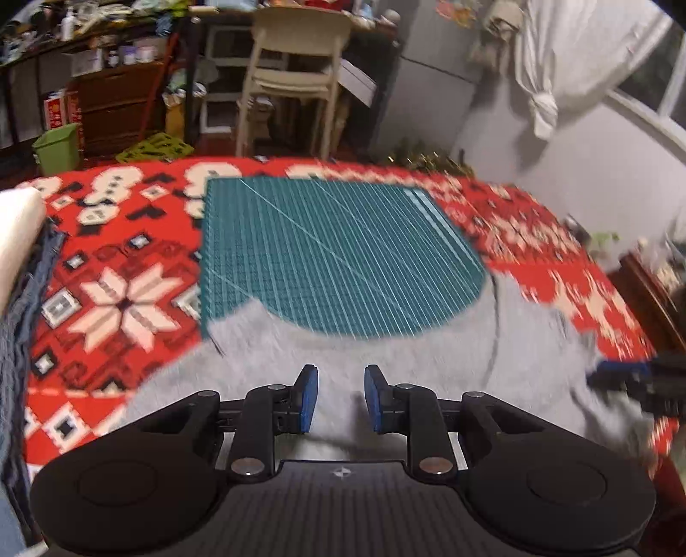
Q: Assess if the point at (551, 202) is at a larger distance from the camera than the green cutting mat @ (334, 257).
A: yes
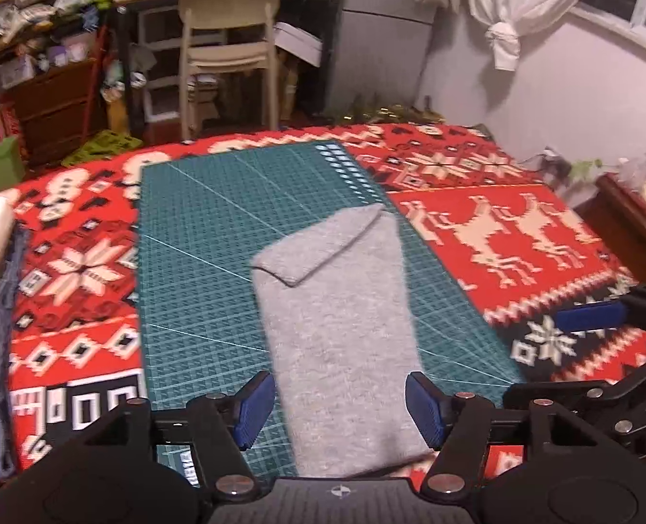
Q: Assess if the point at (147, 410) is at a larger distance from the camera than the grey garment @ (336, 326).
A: no
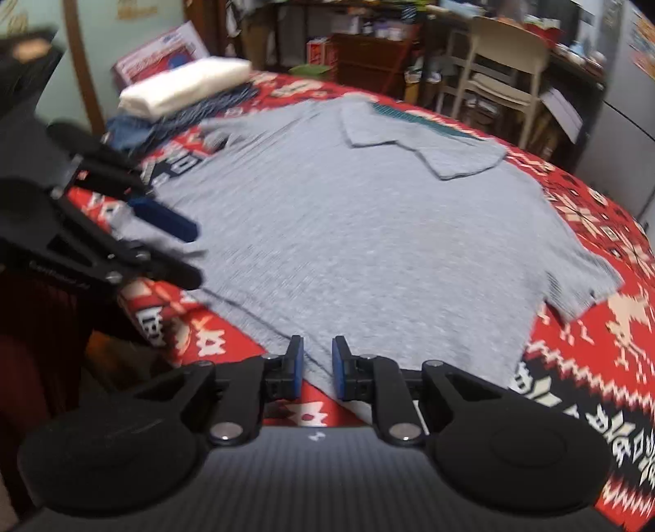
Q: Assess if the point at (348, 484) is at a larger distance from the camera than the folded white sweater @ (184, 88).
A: no
